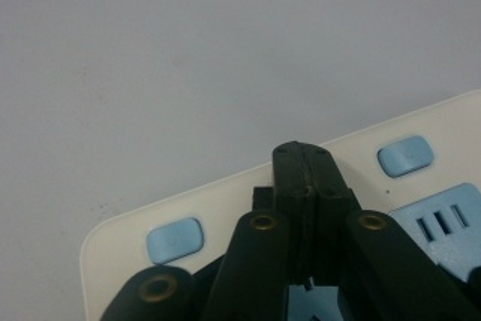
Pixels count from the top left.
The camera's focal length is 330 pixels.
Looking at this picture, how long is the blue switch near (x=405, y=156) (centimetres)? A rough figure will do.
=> ~2 cm
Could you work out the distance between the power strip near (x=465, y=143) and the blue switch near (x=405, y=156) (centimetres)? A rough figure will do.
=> ~2 cm
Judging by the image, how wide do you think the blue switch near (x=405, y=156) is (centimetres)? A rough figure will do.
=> ~1 cm
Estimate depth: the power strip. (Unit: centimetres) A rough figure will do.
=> ~11 cm
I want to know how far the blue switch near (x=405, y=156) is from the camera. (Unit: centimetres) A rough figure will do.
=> ~11 cm
